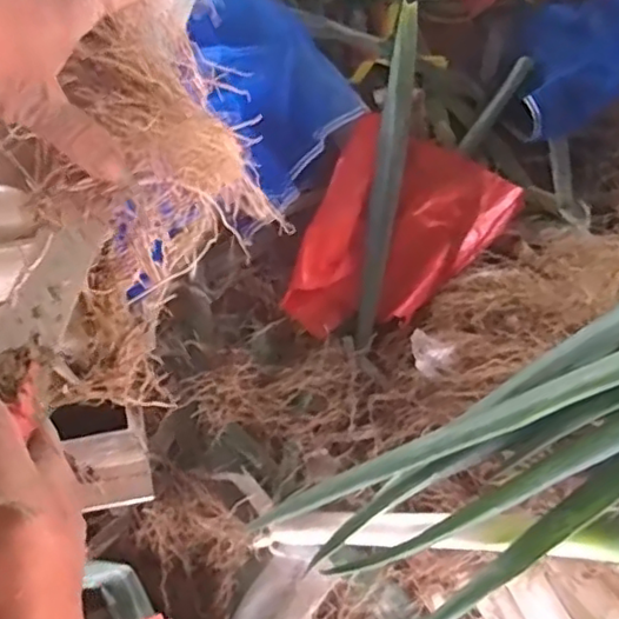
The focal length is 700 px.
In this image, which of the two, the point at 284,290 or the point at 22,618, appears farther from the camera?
the point at 284,290

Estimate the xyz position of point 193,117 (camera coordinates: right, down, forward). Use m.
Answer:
(-0.059, -0.098, 0.355)

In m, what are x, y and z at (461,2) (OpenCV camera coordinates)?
(0.176, -0.356, 0.827)

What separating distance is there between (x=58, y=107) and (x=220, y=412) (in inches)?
14.57

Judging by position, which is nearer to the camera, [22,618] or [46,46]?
[22,618]

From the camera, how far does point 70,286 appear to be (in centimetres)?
32.2

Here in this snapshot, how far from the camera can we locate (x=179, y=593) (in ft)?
1.999

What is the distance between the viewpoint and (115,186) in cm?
35.3

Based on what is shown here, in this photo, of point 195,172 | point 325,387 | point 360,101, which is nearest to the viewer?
point 195,172

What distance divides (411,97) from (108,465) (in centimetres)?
51.4

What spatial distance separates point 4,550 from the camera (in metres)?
0.224

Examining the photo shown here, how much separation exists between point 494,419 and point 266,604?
0.839 feet

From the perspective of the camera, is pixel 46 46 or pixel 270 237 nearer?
pixel 46 46

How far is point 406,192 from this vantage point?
75.1 cm

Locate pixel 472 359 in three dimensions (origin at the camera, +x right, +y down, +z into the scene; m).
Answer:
(0.139, 0.043, 0.611)

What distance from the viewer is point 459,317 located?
0.655 m

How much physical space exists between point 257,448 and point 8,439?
41.4 cm

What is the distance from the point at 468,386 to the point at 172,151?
1.157ft

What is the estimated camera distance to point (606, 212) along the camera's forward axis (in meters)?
0.727

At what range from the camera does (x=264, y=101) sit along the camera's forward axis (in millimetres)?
708

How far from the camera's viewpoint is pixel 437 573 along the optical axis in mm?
625

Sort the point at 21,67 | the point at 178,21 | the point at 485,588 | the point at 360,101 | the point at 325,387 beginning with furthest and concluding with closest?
the point at 360,101
the point at 325,387
the point at 485,588
the point at 178,21
the point at 21,67

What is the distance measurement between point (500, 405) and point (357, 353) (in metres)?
0.201
